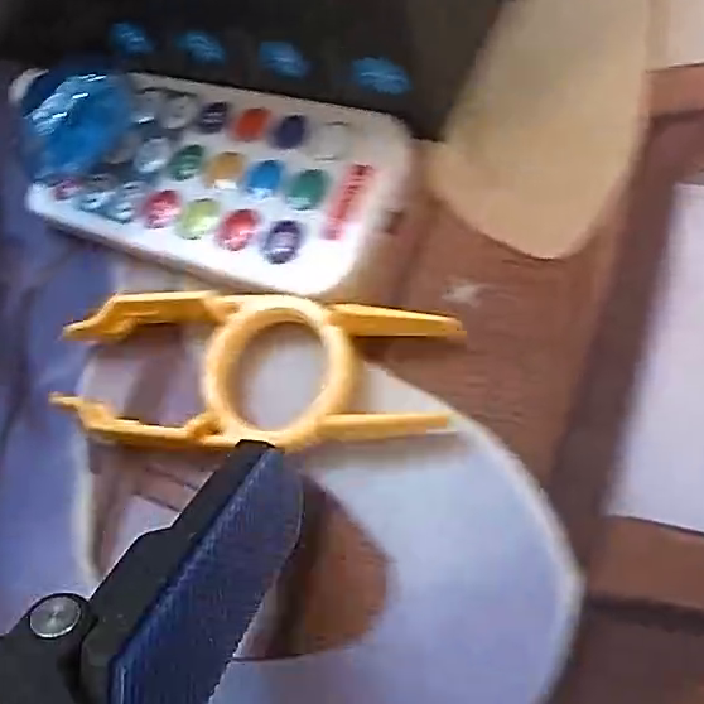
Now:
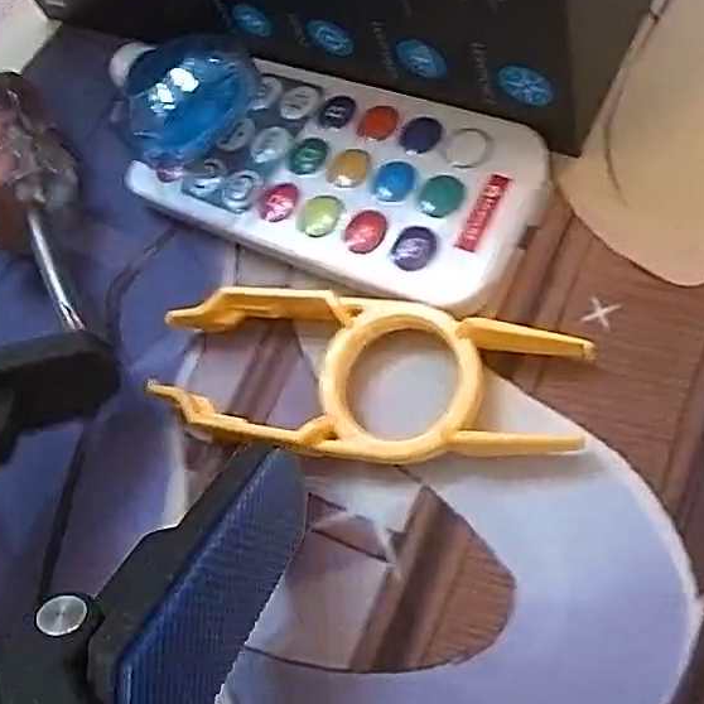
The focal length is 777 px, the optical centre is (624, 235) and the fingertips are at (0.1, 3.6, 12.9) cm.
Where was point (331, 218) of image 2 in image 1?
[208, 220]
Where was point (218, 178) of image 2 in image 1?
[108, 191]
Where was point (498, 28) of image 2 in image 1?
[344, 21]
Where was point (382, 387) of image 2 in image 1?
[261, 379]
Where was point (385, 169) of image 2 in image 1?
[257, 168]
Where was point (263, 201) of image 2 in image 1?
[147, 209]
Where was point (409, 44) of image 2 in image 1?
[272, 46]
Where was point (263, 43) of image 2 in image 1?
[144, 58]
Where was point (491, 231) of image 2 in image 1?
[356, 219]
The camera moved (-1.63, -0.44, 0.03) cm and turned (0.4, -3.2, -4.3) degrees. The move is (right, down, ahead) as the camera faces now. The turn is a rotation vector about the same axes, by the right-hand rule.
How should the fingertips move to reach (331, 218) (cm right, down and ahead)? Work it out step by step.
Same point in image 1: (208, 220)
Lens distortion: too large to triangulate
Depth by eye ~ 13.3 cm
Right of the camera ~ -5.3 cm
Down from the camera ~ -0.3 cm
From the fingertips = (right, down, depth) - fingertips = (-5.3, -0.3, 13.3) - (0.1, 3.6, 12.9) = (-5.4, -3.9, 0.4) cm
Between the fingers? no
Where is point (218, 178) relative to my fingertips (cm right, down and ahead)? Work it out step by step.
Same point in image 1: (108, 191)
Lens distortion: too large to triangulate
Depth by eye ~ 13.7 cm
Right of the camera ~ -8.0 cm
Down from the camera ~ -1.1 cm
From the fingertips = (right, down, depth) - fingertips = (-8.0, -1.1, 13.7) - (0.1, 3.6, 12.9) = (-8.1, -4.7, 0.8) cm
Between the fingers? no
